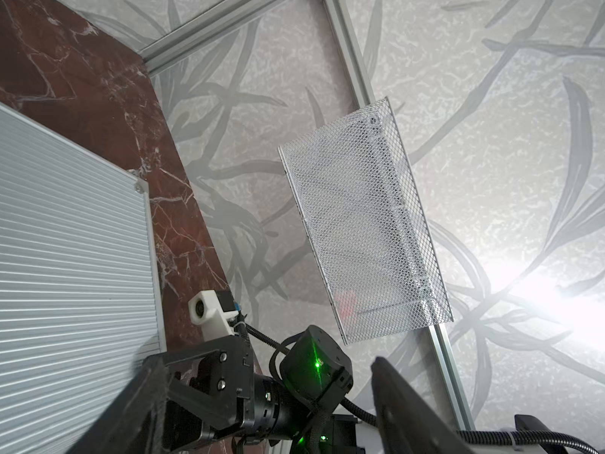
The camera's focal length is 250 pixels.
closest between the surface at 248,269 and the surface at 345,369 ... surface at 345,369
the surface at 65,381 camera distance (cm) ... 14.5
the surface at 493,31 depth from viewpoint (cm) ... 46.5
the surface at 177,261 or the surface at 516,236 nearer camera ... surface at 177,261
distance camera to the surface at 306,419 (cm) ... 29.1
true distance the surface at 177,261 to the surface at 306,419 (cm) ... 26.5
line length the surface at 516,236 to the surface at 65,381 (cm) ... 66.4
